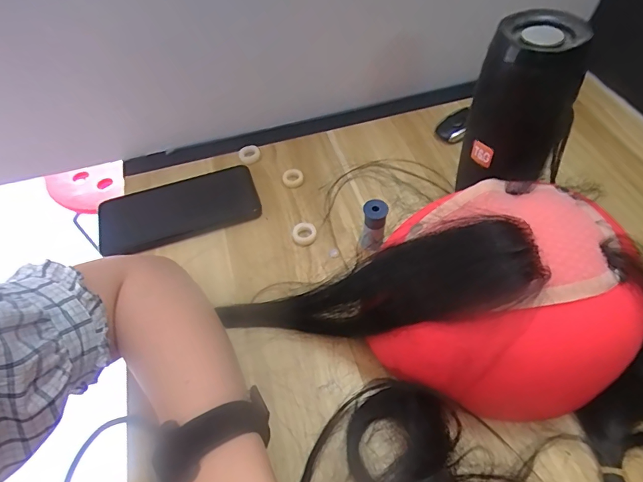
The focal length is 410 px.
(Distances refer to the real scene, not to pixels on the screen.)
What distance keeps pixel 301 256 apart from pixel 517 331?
0.211 m

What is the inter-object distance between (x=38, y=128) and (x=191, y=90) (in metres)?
0.172

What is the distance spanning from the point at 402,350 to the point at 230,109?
306 millimetres

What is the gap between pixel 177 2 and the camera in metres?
0.203

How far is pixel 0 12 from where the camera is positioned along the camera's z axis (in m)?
0.238

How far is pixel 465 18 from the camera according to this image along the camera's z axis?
1.588 feet

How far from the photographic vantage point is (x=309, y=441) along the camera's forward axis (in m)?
0.298

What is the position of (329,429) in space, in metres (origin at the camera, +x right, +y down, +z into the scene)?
(0.006, 0.137, 0.299)

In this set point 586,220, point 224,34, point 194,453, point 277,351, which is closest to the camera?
point 194,453

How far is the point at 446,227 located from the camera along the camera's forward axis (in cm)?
26.1

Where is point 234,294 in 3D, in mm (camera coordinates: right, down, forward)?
(-79, 49, 377)

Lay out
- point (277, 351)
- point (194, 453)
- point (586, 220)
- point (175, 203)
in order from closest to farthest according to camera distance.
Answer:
point (194, 453) < point (586, 220) < point (277, 351) < point (175, 203)

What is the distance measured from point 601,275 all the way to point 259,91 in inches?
13.41

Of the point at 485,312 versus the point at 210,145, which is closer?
the point at 485,312

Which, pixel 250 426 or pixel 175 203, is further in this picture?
pixel 175 203

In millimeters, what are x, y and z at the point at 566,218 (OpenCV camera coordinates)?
(153, -14, 257)

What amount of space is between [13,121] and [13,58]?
122mm

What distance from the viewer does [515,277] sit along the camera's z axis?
23.1 cm

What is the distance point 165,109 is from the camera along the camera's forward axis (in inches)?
15.61

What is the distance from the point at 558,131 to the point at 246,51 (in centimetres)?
24.5

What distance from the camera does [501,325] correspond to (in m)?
0.236

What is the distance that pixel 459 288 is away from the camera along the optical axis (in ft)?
0.785

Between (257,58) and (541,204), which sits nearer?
(541,204)
